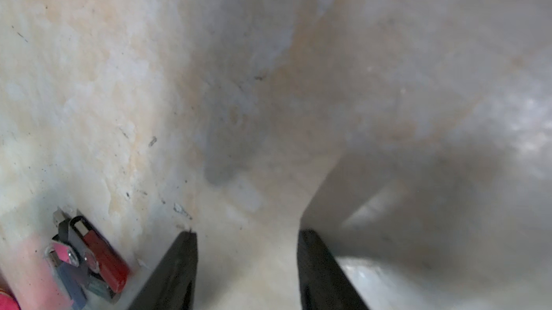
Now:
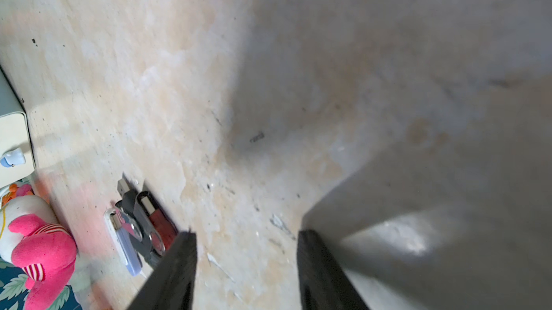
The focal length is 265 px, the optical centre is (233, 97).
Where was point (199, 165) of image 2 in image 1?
[118, 177]
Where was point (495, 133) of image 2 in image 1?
[266, 109]
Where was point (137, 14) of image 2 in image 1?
[53, 56]
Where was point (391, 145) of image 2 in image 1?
[224, 128]
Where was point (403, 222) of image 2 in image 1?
[244, 182]
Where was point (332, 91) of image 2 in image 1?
[188, 97]
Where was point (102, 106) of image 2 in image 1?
[32, 142]
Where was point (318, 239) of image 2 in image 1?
on the gripper
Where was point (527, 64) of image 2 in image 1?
[267, 66]
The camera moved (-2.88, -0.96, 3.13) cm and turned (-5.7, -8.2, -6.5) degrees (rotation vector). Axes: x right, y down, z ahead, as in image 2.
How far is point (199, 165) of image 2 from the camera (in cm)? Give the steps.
Match in image 1: (118, 177)
Lens distortion: small
Corrected for the turn = (118, 177) rotated by (5.7, 8.2, 6.5) degrees = (156, 135)
Parallax in x = 156 − 199 = -43 px
Pixels from centre = 156 − 233 = -77 px
Depth = (focal length × move right − pixels from centre × move ahead) / parallax = (265 × (-2.88) − (-77) × 3.13) / (-43) = (-763.2 − (-241.01)) / (-43) = -522.19 / (-43) = 12.1 cm
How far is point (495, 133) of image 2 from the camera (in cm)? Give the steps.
Match in image 1: (266, 109)
Lens distortion: small
Corrected for the turn = (266, 109) rotated by (5.7, 8.2, 6.5) degrees = (305, 89)
Parallax in x = 305 − 495 = -190 px
Pixels from centre = 305 − 233 = 72 px
Depth = (focal length × move right − pixels from centre × move ahead) / parallax = (265 × (-2.88) − 72 × 3.13) / (-190) = (-763.2 − 225.36) / (-190) = -988.56 / (-190) = 5.2 cm
